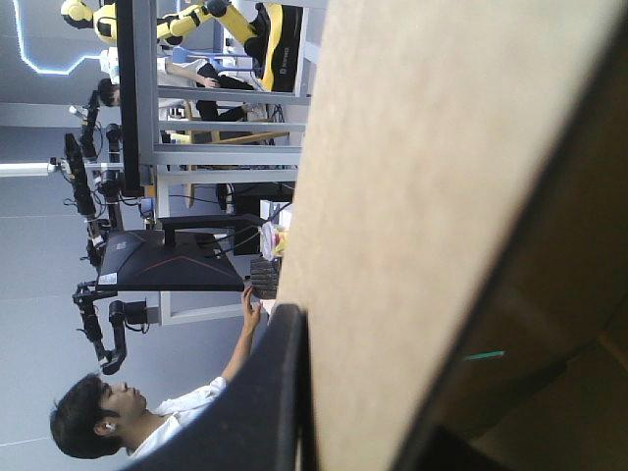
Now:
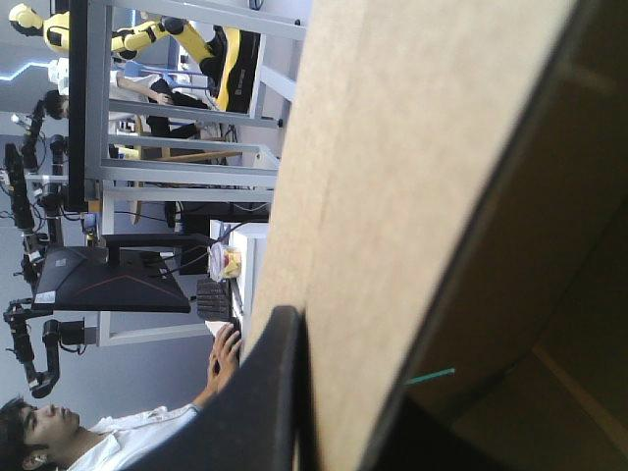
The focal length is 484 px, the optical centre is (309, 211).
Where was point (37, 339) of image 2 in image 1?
[104, 319]
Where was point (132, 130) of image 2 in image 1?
[183, 115]
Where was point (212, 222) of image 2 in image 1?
[262, 202]
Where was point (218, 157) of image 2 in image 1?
[266, 138]
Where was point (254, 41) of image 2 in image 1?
[296, 17]
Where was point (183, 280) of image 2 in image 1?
[237, 260]
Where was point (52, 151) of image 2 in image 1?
[108, 139]
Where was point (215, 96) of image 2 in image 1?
[260, 77]
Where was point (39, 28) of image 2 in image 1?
[90, 20]
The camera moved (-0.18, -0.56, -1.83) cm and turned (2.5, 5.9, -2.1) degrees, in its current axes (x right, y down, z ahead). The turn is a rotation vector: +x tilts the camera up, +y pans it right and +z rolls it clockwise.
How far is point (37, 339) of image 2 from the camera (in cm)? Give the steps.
In image 1: (104, 319)
Lens distortion: small
With the camera's turn undone = (104, 319) rotated by (-2.5, -5.9, 2.1) degrees = (35, 339)
Shift in x = 35 - 37 = -2 px, too small to triangulate
Depth ≈ 238.2 cm
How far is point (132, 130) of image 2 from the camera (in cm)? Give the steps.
In image 1: (183, 115)
Lens distortion: small
With the camera's turn undone = (183, 115) rotated by (-2.5, -5.9, 2.1) degrees = (133, 128)
Shift in y = 128 - 130 = -2 px, too small to triangulate
Depth ≈ 352.2 cm
